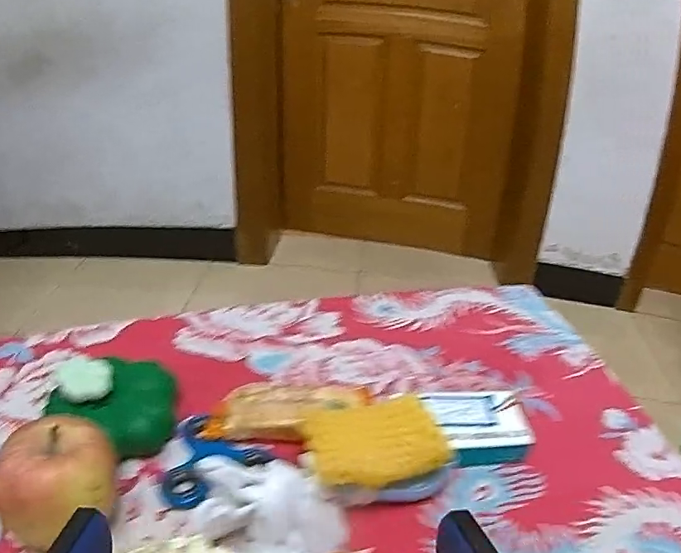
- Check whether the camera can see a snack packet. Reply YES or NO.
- YES
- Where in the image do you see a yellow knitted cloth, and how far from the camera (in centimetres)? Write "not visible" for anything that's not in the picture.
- (377, 446), 26.2 cm
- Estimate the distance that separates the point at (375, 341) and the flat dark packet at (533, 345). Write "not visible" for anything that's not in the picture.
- not visible
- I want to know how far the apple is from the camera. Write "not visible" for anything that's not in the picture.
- The apple sits about 19.9 cm away.
